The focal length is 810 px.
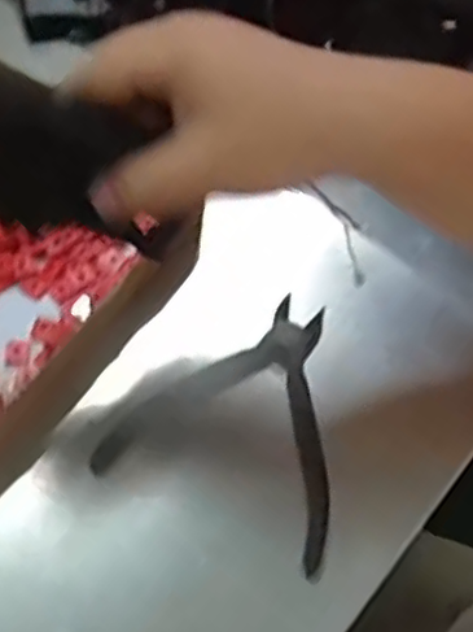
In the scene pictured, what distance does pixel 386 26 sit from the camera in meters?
0.531

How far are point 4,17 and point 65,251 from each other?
246mm

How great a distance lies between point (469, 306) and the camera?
1.577 ft

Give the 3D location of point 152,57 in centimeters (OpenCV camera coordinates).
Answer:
(-3.3, -10.2, 31.6)

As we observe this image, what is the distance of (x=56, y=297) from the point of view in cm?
45.2

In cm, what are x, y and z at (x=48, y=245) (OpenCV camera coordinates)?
(-10.8, -4.1, 46.3)

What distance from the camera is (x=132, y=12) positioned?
2.048 ft

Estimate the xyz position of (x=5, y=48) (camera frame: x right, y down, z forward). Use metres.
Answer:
(-0.171, -0.198, 0.591)

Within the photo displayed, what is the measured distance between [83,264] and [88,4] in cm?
24.5

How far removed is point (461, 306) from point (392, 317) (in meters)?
0.041

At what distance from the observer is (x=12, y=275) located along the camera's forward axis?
45.8 centimetres

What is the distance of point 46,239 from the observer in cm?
46.5

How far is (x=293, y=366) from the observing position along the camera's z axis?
0.451 meters

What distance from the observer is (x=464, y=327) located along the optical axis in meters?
0.482

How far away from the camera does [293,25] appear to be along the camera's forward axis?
1.818 ft
